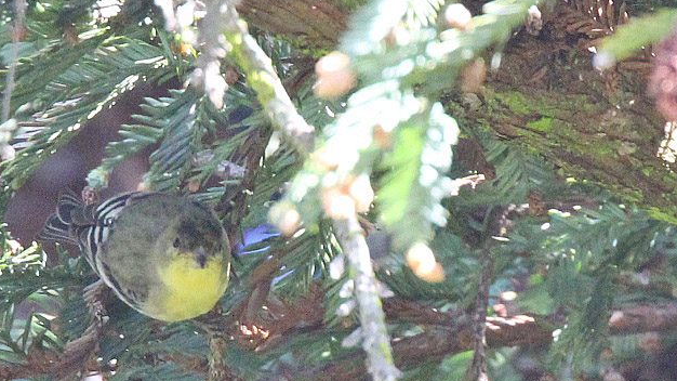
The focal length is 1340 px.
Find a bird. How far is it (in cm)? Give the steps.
Position in the image: (151, 250)
Endpoints: (56, 211), (227, 281)
Span in pixels = √((227 - 56)² + (281 - 211)²) = 185 px
Physical span ≈ 8.5 cm
Distance = focal length × physical span / span in pixels = 1340 × 8.5 / 185 = 61.6 cm
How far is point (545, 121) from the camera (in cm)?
49.1
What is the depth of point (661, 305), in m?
0.680
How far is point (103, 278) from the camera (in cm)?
62.3
